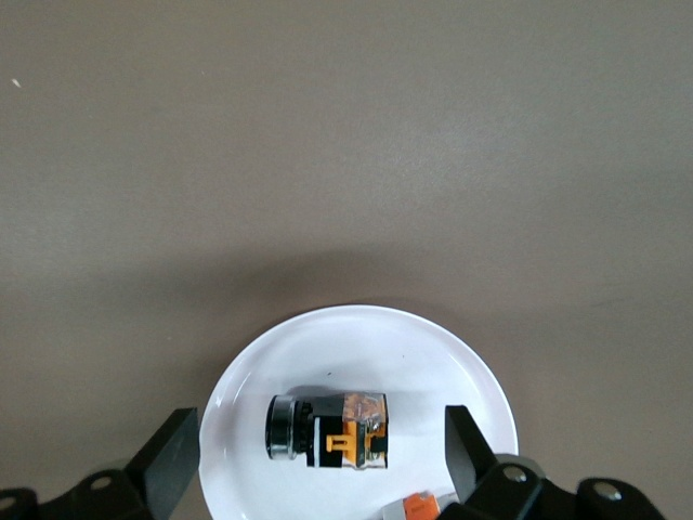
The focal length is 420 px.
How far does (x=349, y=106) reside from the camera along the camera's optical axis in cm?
23.9

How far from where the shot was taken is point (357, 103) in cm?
23.9

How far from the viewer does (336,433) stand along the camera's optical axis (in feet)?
0.733

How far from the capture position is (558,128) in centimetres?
23.9

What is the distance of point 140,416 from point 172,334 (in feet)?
0.189

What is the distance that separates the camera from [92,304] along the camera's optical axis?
0.253m

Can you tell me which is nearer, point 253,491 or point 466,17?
point 466,17

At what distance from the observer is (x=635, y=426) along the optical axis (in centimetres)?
25.7

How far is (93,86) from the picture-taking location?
0.239 m

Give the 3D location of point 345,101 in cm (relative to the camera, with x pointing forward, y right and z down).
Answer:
(23.9, -0.2, -9.2)

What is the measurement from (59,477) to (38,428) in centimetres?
3.4

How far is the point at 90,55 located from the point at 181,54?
52 mm

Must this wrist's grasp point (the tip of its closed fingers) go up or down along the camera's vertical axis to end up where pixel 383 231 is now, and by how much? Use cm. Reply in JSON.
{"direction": "up", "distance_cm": 7.8}

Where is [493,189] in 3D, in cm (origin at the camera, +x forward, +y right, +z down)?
(24.3, 8.4, -4.2)

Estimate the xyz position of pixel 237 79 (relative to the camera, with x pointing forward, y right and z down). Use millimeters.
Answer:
(238, -64, -104)

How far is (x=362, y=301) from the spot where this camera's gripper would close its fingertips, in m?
0.096

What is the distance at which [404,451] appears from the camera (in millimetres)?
258

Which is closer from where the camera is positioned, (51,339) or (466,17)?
(466,17)

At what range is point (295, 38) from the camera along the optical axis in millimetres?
236

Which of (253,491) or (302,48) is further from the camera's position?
(253,491)

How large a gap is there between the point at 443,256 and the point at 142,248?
7.05 inches

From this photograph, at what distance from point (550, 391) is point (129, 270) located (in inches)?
10.48

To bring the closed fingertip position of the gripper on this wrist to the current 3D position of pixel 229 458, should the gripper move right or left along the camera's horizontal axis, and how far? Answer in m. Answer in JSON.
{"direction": "left", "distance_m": 0.062}

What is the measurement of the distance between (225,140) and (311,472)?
20.7 cm

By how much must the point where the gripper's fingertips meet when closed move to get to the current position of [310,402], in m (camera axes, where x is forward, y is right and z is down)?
(0.081, -0.012, 0.023)
